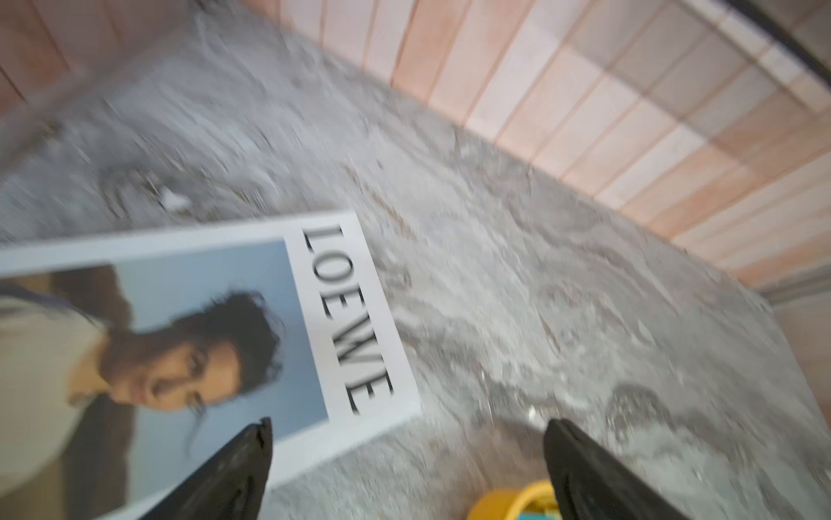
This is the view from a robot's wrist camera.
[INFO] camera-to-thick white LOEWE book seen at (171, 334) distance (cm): 17
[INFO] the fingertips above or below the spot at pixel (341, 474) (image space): above
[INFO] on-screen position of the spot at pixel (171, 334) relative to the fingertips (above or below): above
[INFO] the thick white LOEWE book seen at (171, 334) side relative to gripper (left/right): left
